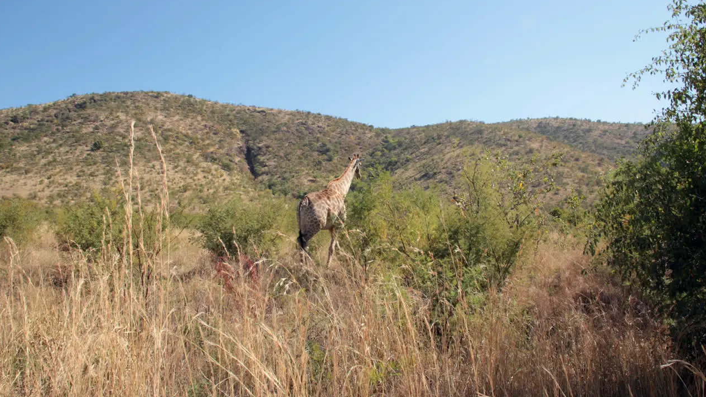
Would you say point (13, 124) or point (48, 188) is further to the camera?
point (13, 124)

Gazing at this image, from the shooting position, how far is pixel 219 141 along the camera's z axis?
4224 centimetres

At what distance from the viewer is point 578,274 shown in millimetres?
6337

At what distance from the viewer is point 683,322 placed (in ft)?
8.34

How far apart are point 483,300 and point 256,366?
6.52 ft

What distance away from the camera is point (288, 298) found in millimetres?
4897

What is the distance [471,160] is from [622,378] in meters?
5.17

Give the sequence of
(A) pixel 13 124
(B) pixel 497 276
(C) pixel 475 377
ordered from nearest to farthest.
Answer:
(C) pixel 475 377, (B) pixel 497 276, (A) pixel 13 124

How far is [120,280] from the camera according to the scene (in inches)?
83.2

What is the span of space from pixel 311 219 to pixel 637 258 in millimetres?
5636

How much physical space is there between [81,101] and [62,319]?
2022 inches

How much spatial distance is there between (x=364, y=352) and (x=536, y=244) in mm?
5754

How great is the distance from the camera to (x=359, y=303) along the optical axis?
301 cm

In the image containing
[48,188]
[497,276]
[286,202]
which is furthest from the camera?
[48,188]

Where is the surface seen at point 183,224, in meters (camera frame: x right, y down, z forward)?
(-4.39, 0.67, 10.33)

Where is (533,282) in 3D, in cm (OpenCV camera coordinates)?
(270, 126, 597)

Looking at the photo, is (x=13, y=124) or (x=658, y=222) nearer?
(x=658, y=222)

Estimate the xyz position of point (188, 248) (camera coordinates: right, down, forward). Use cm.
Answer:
(-471, 143, 1143)

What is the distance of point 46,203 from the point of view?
80.3 feet

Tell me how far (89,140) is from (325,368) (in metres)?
40.2

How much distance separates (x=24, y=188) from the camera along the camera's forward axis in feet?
87.4

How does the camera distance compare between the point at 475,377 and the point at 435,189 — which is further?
the point at 435,189

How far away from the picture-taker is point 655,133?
384 centimetres
